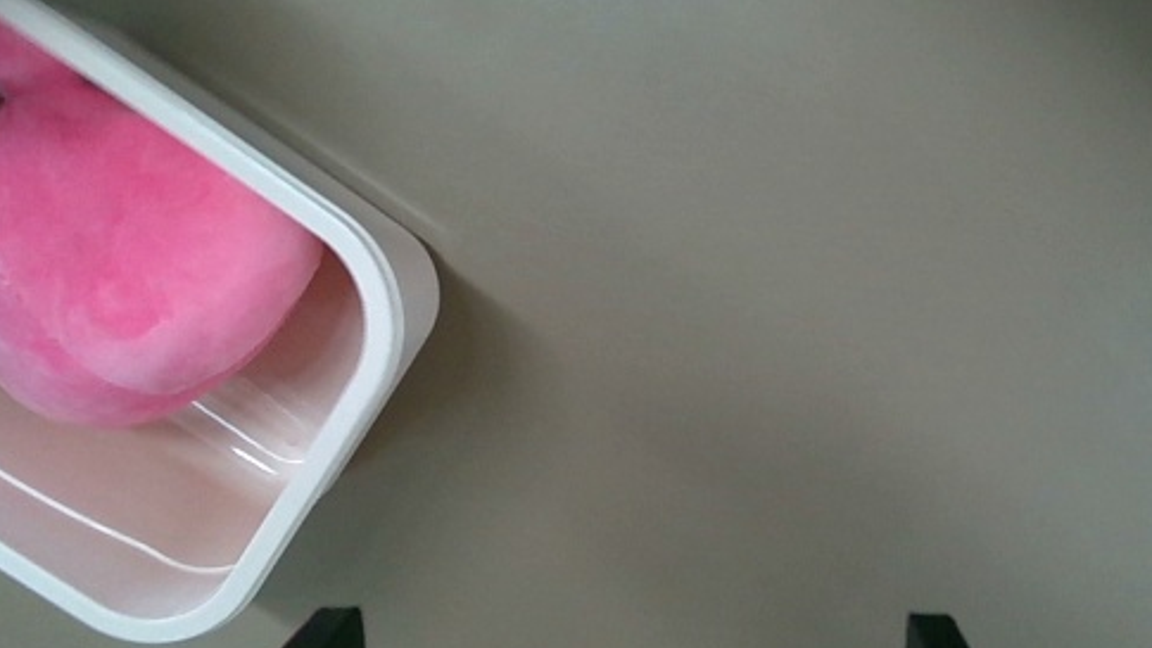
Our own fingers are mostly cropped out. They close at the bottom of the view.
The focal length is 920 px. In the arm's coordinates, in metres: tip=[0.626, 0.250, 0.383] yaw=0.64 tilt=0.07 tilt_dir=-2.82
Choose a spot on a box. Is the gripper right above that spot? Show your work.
Box: pixel (148, 530)
Where the gripper would land: (725, 342)
Offset right in the image ≈ -0.306 m
Offset up in the image ≈ -0.088 m
Image right, in the arm's axes = (cos(yaw), sin(yaw)) = (cos(0.64), sin(0.64)) = (0.802, 0.597)
Image up, in the arm's axes = (-sin(yaw), cos(yaw)) = (-0.597, 0.802)
Move = offset right · image right + offset up · image up = -0.306 · (0.802, 0.597) + (-0.088) · (-0.597, 0.802) = (-0.193, -0.253) m
Target = tip + move = (0.626, 0.250) + (-0.193, -0.253) = (0.433, -0.003) m
Length of the move = √((-0.193)² + (-0.253)²) = 0.318 m
Lined up (within 0.02 m)? 0.318 ≥ 0.02, so no
